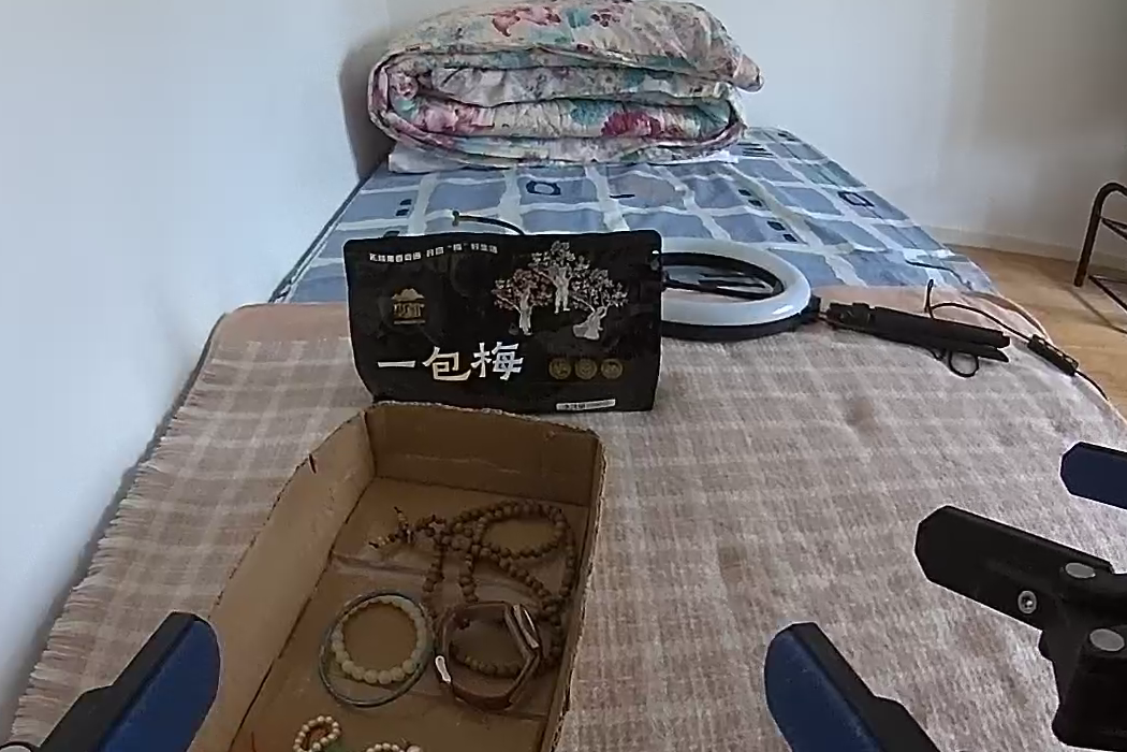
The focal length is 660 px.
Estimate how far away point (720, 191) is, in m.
1.021
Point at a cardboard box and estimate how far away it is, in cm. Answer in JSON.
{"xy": [403, 458], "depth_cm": 45.2}
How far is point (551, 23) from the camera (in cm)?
101.8
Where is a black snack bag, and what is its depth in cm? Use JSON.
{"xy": [503, 321], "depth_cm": 49.1}
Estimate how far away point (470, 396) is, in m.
0.515
